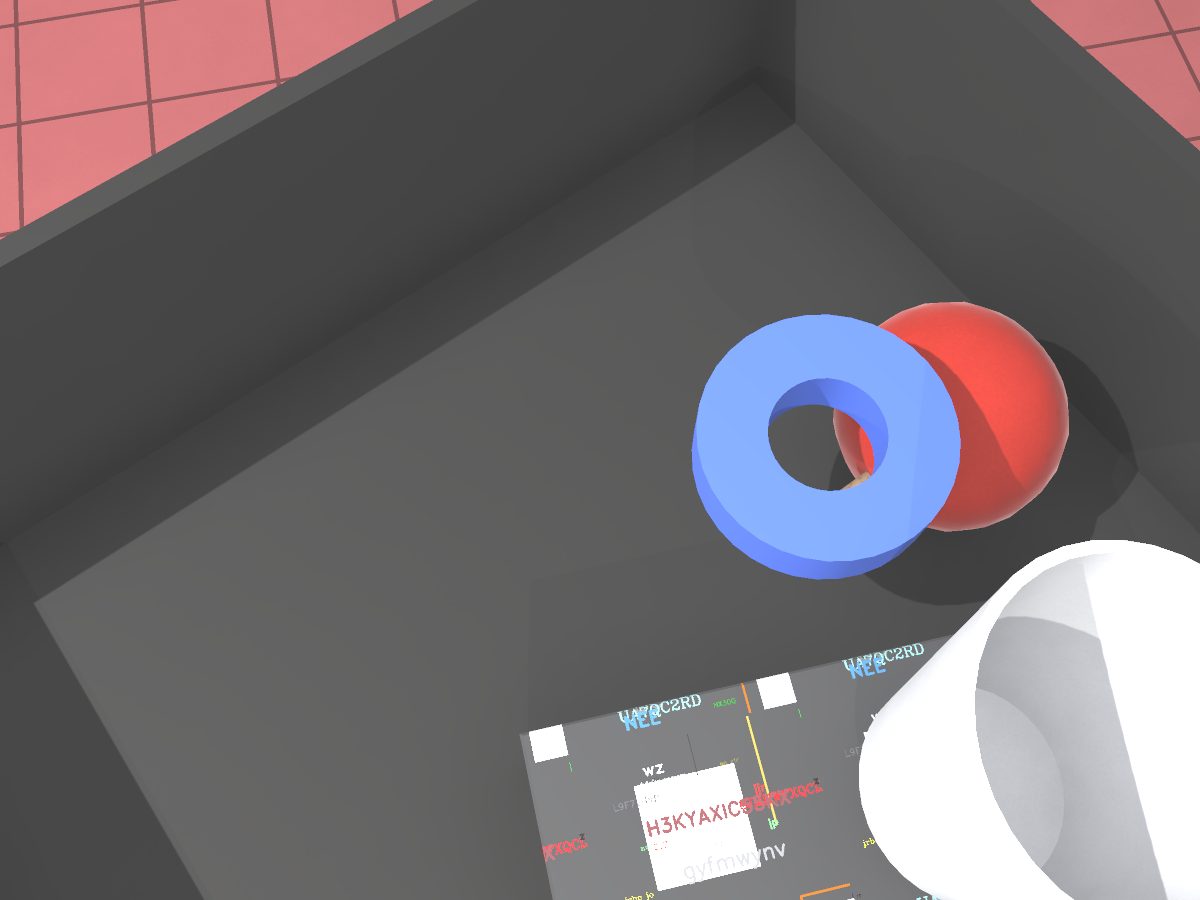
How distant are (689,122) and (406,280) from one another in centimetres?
12.6

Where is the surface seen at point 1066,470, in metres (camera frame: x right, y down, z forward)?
(0.155, 0.007, 0.420)

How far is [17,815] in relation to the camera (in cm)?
37.8

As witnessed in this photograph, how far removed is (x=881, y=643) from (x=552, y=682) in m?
0.104

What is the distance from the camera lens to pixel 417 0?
50.7 centimetres

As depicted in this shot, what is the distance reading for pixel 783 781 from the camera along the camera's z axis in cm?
34.4

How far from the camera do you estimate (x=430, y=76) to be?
0.364 m

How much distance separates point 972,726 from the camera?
9.98 inches

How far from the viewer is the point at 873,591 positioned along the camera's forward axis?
40.4 centimetres

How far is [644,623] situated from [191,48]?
11.53 inches

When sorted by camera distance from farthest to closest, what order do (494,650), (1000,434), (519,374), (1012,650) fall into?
(519,374), (494,650), (1000,434), (1012,650)

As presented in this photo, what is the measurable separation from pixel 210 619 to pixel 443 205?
154 millimetres

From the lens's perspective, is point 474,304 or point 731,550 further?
point 474,304

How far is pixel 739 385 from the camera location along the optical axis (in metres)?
0.340

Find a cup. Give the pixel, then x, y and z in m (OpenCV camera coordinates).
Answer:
(1052, 738), at (0.122, 0.078, 0.341)

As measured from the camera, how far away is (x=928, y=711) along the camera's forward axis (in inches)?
10.91

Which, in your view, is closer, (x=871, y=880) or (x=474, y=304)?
(x=871, y=880)

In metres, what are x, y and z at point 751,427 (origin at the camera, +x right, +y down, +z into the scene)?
(0.040, -0.006, 0.336)
